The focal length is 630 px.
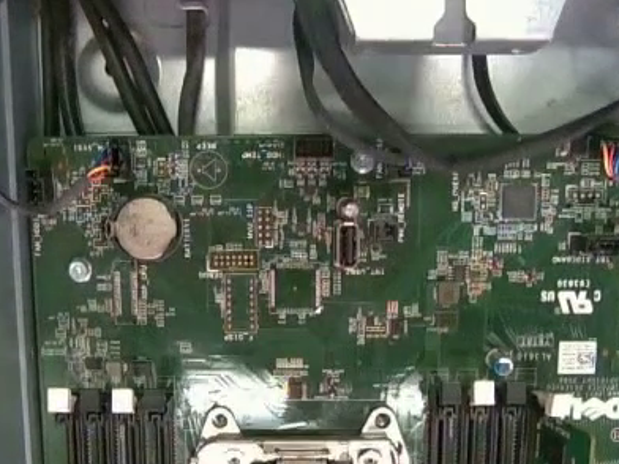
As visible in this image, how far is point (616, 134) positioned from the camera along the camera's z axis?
0.21m

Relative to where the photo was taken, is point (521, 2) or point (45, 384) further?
point (45, 384)

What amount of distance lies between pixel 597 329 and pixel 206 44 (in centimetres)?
16.6

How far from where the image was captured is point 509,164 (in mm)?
211

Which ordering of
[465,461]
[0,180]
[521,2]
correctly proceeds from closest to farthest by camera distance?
1. [521,2]
2. [0,180]
3. [465,461]

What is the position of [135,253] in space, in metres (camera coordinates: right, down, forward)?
(-0.057, 0.007, 0.201)

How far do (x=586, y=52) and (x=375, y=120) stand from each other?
107 mm

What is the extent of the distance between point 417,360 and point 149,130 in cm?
12.0

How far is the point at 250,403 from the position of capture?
8.31 inches

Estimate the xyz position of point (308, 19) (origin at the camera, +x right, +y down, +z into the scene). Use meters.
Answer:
(0.000, -0.045, 0.138)

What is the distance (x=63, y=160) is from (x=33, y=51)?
41 mm

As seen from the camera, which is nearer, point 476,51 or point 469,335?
point 476,51

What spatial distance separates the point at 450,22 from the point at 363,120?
0.125 feet

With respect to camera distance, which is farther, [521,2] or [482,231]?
[482,231]

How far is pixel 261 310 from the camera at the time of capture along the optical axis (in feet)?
0.69

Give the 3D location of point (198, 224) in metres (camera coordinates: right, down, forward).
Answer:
(-0.037, -0.002, 0.208)

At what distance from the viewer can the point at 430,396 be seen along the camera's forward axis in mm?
213

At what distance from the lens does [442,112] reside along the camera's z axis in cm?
22.3

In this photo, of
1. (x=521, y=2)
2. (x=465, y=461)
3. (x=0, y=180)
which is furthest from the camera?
(x=465, y=461)

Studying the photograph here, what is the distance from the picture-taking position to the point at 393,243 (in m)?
0.21

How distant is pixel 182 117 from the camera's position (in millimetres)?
218

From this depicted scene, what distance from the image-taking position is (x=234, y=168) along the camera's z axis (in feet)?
0.68

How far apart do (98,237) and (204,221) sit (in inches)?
1.41
